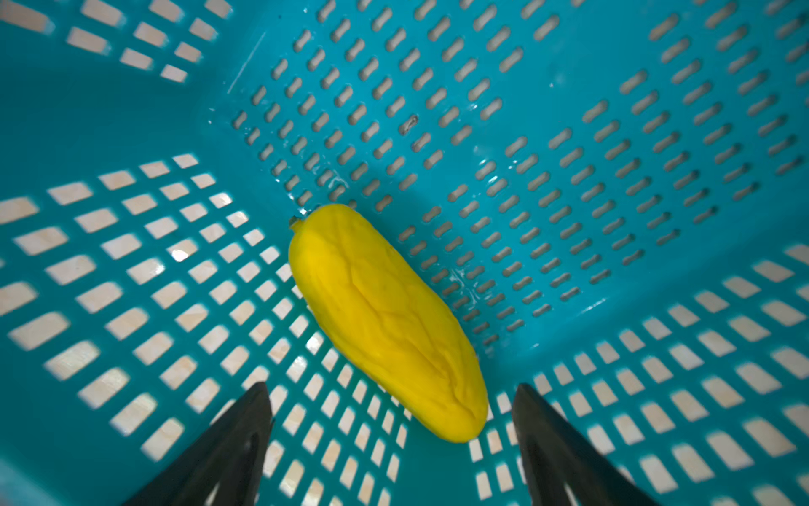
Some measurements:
Projected onto the approach axis, the distance from the fingertips to the long yellow mango comes to 0.7 inches.
The left-right offset of the long yellow mango with respect to the end effector is 0.2 inches to the left.
